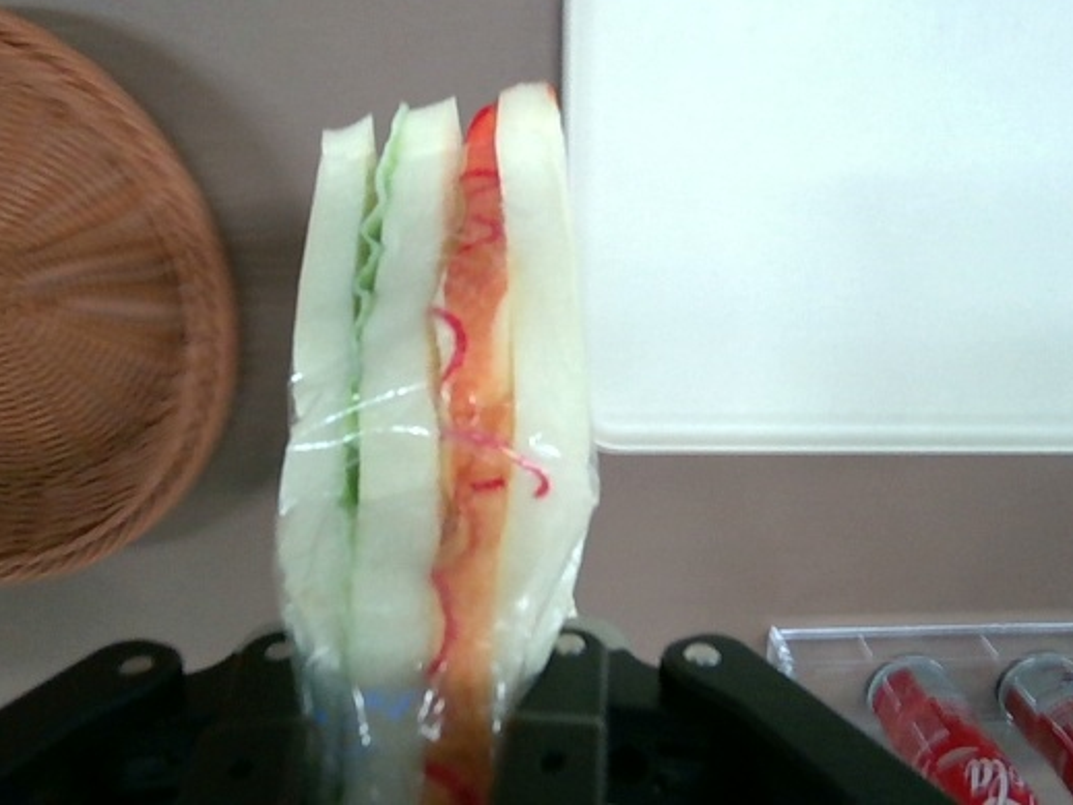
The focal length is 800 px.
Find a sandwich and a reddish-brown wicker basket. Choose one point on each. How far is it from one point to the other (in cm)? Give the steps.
Sandwich: pixel (435, 433), depth ≈ 11.8 cm
Reddish-brown wicker basket: pixel (25, 288), depth ≈ 40.9 cm
Difference in the image plane ≈ 25.3 cm
Depth difference = 40.9 − 11.8 = 29.1 cm
Distance = √(difference in the image plane² + depth difference²) = √(25.3² + 29.1²) = 38.6 cm
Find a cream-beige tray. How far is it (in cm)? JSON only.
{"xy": [894, 185], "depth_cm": 41.1}
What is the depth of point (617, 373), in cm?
43.7
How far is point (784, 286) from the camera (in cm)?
42.5
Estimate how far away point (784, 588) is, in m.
0.478
